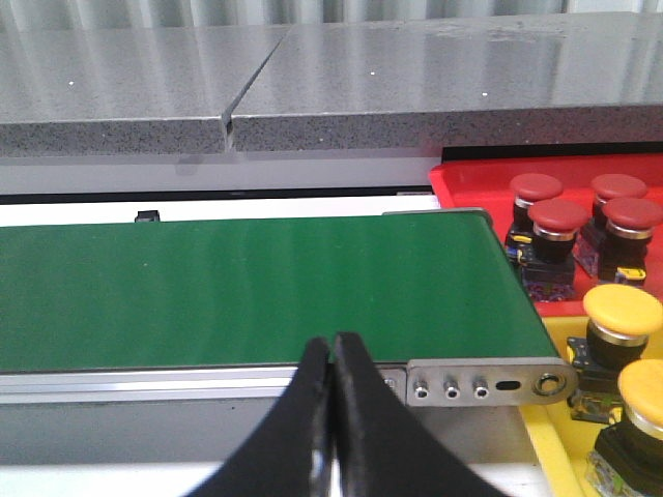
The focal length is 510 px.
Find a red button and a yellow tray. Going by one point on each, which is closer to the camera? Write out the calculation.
Red button: at (532, 186), depth ≈ 38.8 cm
Yellow tray: at (574, 435), depth ≈ 28.9 cm
Depths: 28.9 < 38.8
Answer: yellow tray
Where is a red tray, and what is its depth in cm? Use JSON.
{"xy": [463, 183], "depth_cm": 54.0}
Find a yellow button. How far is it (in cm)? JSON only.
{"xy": [625, 310], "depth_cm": 26.3}
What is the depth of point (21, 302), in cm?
30.4
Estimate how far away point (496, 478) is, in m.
0.270
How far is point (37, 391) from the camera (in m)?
0.257
